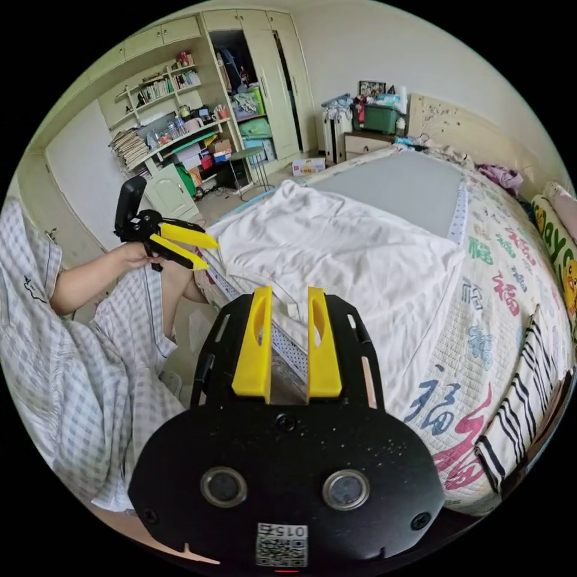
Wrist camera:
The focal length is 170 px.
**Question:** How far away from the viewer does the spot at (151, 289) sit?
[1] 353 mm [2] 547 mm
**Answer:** 1

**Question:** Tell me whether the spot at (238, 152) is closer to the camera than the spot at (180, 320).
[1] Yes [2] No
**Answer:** 2

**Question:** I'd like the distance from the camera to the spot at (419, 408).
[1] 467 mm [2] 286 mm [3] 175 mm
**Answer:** 3

